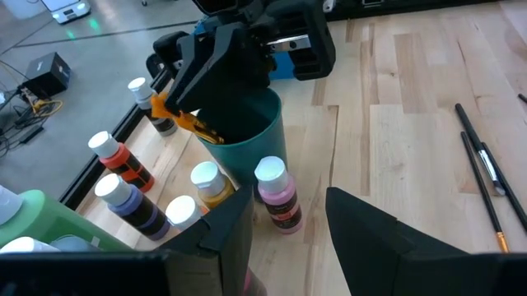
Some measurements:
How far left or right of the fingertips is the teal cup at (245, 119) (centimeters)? Roughly 3.0cm left for the teal cup at (245, 119).
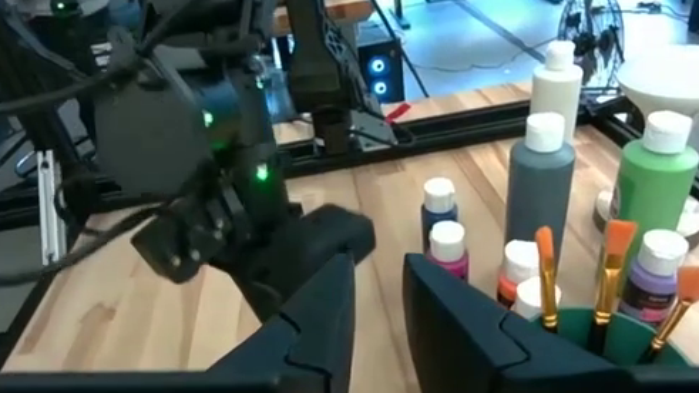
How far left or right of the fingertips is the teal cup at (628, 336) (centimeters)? Roughly 14.6cm right for the teal cup at (628, 336).
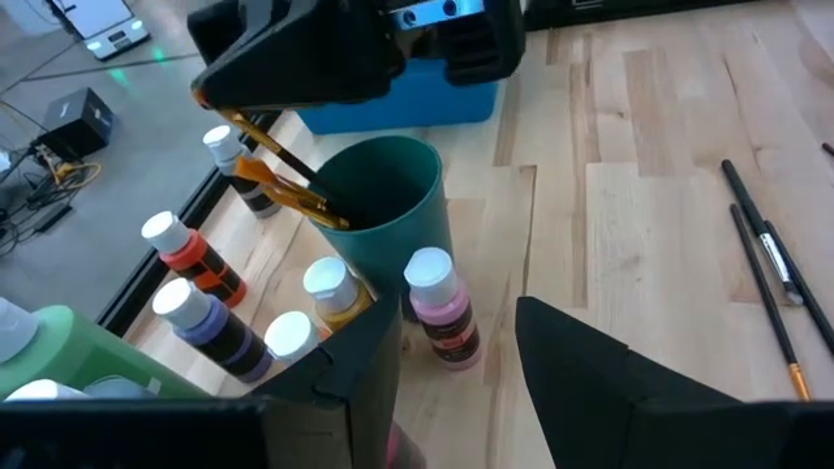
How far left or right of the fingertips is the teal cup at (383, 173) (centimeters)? Roughly 3.7cm left for the teal cup at (383, 173).
